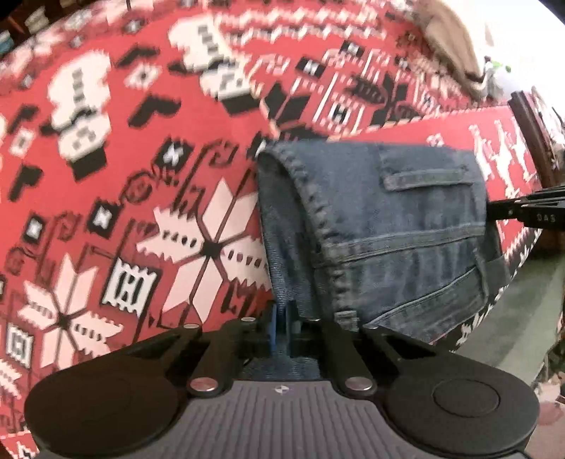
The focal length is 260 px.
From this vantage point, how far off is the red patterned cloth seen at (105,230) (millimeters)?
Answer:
approx. 149 millimeters
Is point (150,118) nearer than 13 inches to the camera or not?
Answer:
yes
